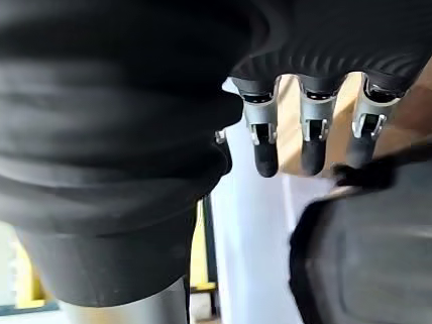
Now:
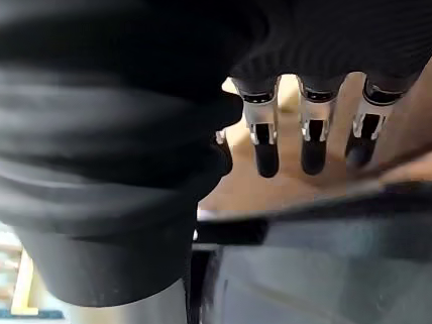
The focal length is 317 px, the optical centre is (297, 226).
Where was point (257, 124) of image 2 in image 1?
on the gripper
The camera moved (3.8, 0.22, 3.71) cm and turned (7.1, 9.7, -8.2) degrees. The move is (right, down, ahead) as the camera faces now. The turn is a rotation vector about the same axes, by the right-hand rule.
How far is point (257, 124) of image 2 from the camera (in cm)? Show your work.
In image 1: it moves with the camera, so can't triangulate
Depth ~ 14.8 cm
